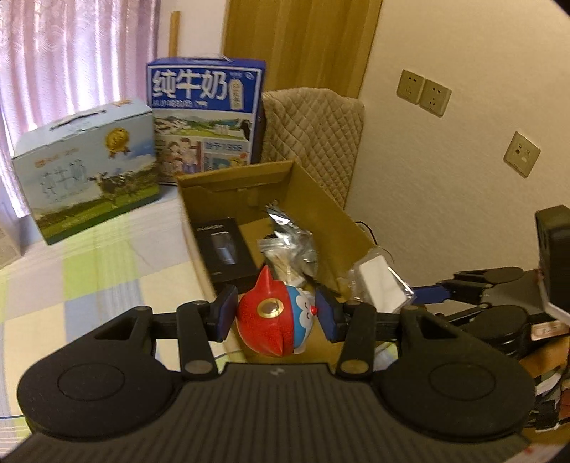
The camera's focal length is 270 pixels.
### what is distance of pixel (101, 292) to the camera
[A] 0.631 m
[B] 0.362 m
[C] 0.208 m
B

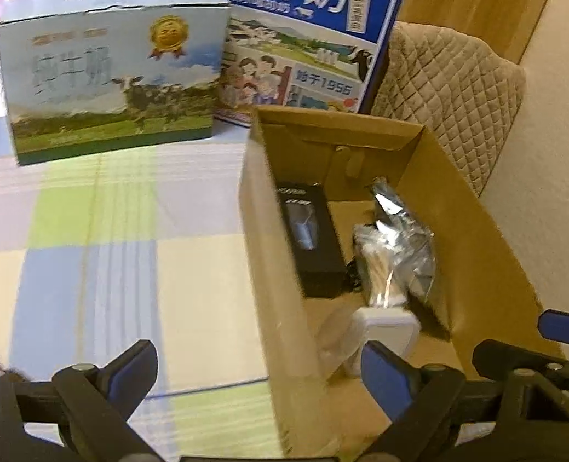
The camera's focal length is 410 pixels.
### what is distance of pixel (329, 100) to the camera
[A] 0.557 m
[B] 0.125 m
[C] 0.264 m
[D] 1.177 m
A

